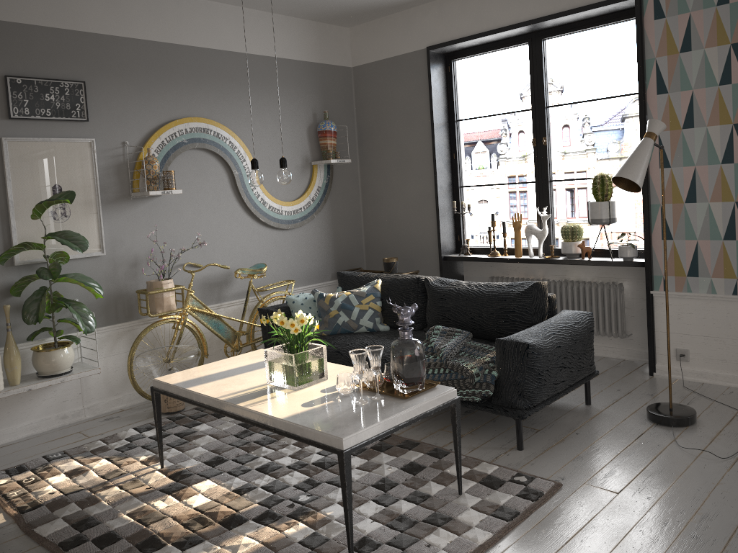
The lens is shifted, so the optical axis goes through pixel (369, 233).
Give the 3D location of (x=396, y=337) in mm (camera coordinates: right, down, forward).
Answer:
(183, 708, 4322)

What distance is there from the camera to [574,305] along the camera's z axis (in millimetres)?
5106

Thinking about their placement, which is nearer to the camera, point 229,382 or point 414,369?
point 414,369

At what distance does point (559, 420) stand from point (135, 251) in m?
3.09

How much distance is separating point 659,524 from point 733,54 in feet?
9.47

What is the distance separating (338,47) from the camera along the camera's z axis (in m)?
6.07

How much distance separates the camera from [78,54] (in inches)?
170

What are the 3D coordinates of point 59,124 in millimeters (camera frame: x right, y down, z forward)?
(-2051, -716, 4224)

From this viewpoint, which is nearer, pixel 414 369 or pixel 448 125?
pixel 414 369

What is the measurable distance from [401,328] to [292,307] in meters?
2.03

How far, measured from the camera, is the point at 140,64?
15.2 ft

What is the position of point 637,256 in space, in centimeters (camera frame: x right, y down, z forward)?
(197, 17, 467)

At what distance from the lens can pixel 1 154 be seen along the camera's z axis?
3.97 m

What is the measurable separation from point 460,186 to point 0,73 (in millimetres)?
3617

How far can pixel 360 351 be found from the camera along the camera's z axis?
9.04ft

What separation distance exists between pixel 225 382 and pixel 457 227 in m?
3.10

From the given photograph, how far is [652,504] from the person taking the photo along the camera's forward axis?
8.94 ft

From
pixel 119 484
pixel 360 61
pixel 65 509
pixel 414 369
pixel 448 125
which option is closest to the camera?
pixel 414 369

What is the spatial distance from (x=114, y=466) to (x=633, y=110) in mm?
35809

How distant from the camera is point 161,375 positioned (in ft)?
13.7

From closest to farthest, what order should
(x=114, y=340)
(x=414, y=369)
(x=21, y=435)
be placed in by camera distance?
(x=414, y=369)
(x=21, y=435)
(x=114, y=340)

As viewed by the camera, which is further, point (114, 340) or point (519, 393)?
point (114, 340)

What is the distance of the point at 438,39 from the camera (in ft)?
17.9
